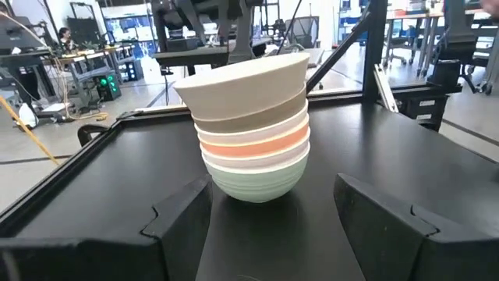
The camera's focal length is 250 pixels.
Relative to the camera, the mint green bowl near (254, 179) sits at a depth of 29 centimetres.
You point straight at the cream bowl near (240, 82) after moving 2 centimetres to the left and 3 centimetres up.
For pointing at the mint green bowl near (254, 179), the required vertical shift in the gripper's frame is down.
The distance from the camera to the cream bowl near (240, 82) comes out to 24 centimetres.
